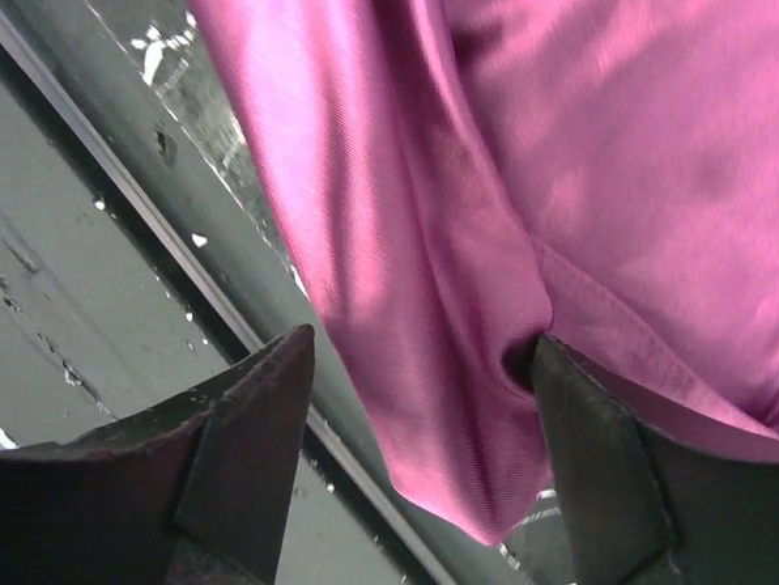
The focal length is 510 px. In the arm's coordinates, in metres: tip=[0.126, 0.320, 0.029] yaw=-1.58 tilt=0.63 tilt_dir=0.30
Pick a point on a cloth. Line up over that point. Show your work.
Cloth: at (506, 149)
Going straight down, the gripper lands at: (417, 343)
Offset right in the picture ≈ 0.024 m
Offset up in the picture ≈ 0.054 m
Picture right, in the arm's axes = (cos(yaw), sin(yaw)) = (cos(-1.58), sin(-1.58)) = (-0.009, -1.000)
Picture up, in the arm's axes = (-sin(yaw), cos(yaw)) = (1.000, -0.009)
Move = offset right * picture right + offset up * picture up = 0.024 * (-0.009, -1.000) + 0.054 * (1.000, -0.009) = (0.054, -0.024) m
Target = tip + move = (0.126, 0.320) + (0.054, -0.024) = (0.180, 0.296) m
Length of the move = sqrt(0.054^2 + (-0.024)^2) = 0.059 m
Already lined up (within 0.02 m)? 0.059 >= 0.02, so no
